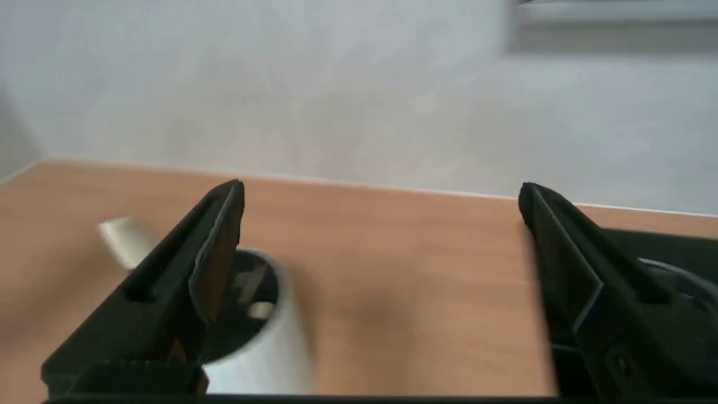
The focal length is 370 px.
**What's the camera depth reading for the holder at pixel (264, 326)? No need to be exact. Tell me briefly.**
Roughly 37 centimetres.

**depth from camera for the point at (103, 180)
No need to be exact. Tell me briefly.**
103 centimetres.

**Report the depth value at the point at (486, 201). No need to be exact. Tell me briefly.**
Close to 81 centimetres.

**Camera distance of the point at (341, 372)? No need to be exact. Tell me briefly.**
Roughly 54 centimetres from the viewpoint.

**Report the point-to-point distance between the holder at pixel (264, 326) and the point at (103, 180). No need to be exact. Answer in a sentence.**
They're about 92 centimetres apart.

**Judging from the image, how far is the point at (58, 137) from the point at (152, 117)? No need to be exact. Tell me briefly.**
approx 33 centimetres

